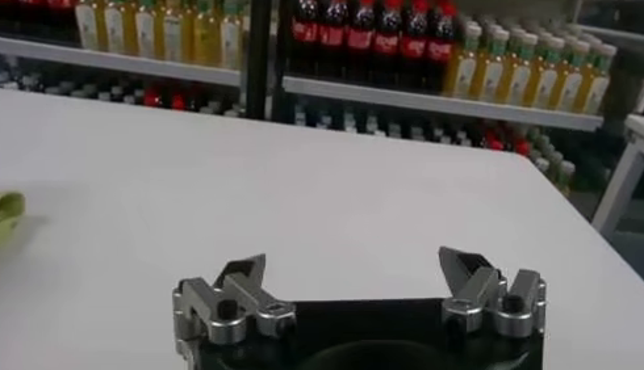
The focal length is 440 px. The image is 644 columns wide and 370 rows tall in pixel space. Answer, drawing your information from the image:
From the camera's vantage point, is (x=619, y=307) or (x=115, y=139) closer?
(x=619, y=307)

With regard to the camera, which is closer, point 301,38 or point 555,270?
point 555,270

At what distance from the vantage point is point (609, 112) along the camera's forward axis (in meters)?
1.124

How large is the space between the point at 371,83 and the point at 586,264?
801mm

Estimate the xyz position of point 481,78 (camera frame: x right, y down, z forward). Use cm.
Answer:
(42.4, -28.4, 112.2)

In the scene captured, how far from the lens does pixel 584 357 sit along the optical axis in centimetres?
34.2

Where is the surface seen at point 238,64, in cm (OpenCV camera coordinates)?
(-21.7, -31.5, 114.0)

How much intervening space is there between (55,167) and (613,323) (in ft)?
1.919

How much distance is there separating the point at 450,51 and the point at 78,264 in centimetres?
99.4

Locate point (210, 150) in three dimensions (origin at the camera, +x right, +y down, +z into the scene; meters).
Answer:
(-0.143, -0.046, 0.572)

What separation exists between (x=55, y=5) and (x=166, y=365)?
1125mm

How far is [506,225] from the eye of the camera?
50.2 centimetres

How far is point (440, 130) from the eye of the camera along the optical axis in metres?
1.321

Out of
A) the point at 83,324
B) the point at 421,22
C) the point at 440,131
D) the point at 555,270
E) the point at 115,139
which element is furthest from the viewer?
the point at 440,131

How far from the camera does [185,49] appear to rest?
3.728 ft

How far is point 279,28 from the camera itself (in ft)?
3.424

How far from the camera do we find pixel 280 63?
111.7 cm

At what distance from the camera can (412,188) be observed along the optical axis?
54.9cm

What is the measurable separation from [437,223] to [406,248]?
0.218 ft

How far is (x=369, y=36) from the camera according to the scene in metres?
1.098

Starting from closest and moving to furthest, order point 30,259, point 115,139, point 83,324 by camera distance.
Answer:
point 83,324 < point 30,259 < point 115,139

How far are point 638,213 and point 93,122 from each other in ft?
7.955
